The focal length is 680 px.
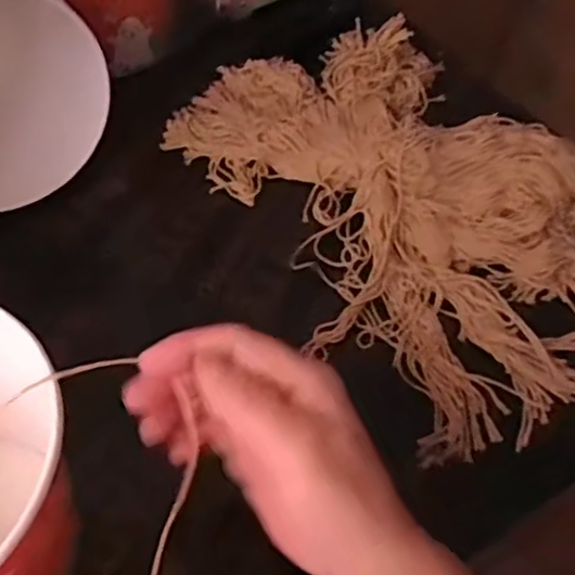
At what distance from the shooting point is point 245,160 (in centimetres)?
56.7

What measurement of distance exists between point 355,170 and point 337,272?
86 millimetres

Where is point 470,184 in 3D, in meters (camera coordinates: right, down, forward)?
(0.139, -0.076, 0.540)

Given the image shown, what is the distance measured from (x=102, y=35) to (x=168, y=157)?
0.399 ft

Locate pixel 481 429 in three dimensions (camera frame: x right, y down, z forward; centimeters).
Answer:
(12.2, 9.2, 43.1)

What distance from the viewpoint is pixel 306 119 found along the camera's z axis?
575 mm

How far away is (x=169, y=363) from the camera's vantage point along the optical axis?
29.6 centimetres

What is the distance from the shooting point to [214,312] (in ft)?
1.613

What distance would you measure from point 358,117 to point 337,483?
0.372 meters

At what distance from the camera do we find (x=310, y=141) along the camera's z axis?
0.561 m

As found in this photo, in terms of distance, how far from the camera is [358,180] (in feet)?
1.768

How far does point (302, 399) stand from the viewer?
0.286m

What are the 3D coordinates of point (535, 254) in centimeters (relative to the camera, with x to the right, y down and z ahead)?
(17.8, -2.1, 50.7)

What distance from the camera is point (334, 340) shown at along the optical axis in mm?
467

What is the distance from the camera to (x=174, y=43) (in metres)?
0.620
